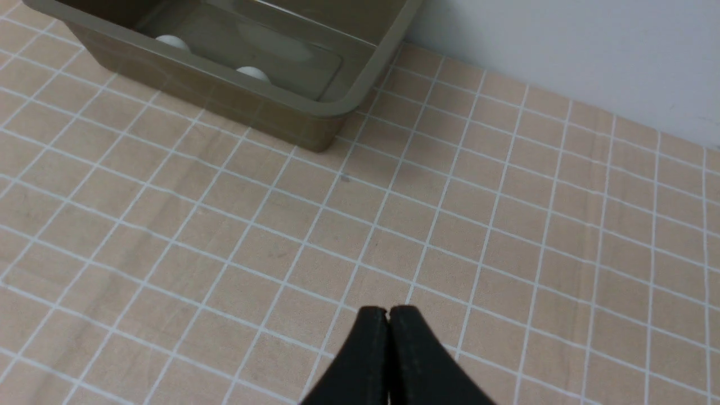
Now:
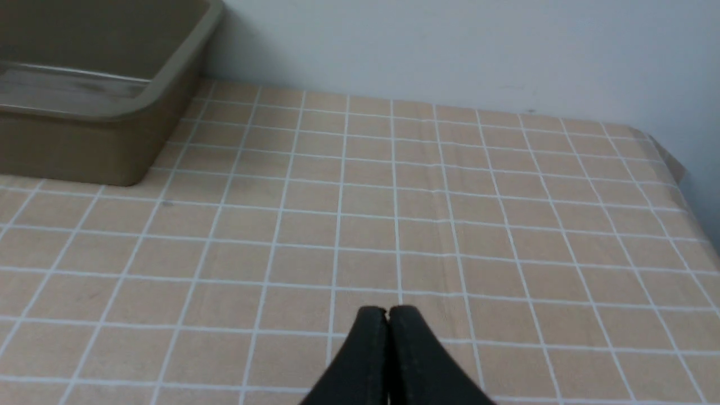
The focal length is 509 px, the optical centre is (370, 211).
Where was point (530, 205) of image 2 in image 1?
[681, 265]
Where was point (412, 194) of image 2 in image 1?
[564, 222]
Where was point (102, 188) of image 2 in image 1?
[295, 148]
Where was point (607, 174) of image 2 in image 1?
out of view
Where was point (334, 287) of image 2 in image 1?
[470, 304]
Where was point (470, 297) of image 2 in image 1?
[592, 352]
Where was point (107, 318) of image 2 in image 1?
[289, 279]
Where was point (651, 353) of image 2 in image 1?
out of view
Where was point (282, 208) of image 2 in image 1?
[440, 207]
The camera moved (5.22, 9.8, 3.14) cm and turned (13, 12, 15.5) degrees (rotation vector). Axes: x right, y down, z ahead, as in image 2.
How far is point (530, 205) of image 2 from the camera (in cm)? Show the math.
Same point in image 1: (681, 265)
Lens distortion: small
Without the rotation = (681, 265) rotated by (-13, -12, -15.5) degrees = (575, 306)
Parallax in y = 306 - 205 = 101 px
Pixels from centre = 306 - 211 = 95 px
Depth = (focal length · move down - pixels from centre · move ahead) / parallax = (509 · 9.8 - 95 · 3.14) / 101 = (4988.2 - 298.3) / 101 = 4689.9 / 101 = 46.4 cm
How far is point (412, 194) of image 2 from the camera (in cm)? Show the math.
Same point in image 1: (564, 222)
Lens distortion: small
Without the rotation = (564, 222) rotated by (-13, -12, -15.5) degrees = (464, 298)
Parallax in y = 298 - 194 = 104 px
Pixels from centre = 298 - 211 = 87 px
Depth = (focal length · move down - pixels from centre · move ahead) / parallax = (509 · 9.8 - 87 · 3.14) / 104 = (4988.2 - 273.18) / 104 = 4715.02 / 104 = 45.3 cm
